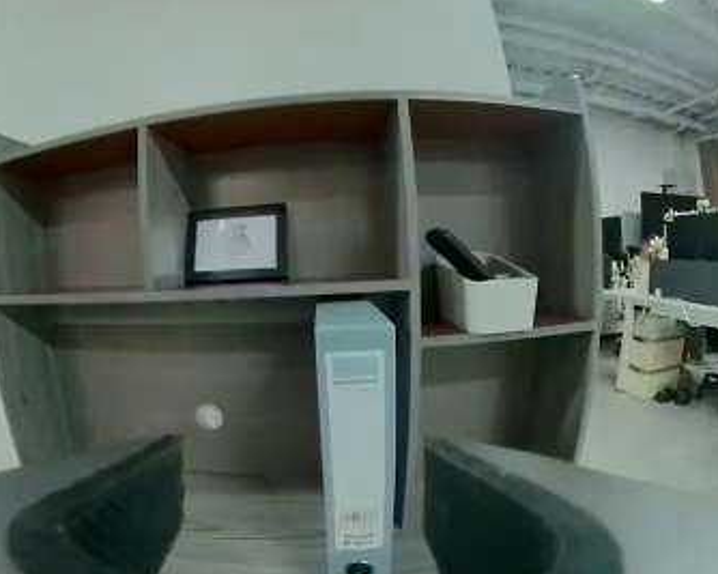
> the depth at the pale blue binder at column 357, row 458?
0.238 m.
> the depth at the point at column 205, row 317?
0.456 m.
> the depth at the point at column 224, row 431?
0.478 m.
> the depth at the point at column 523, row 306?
0.369 m.
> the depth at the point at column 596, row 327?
0.389 m.
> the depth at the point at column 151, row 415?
0.462 m.
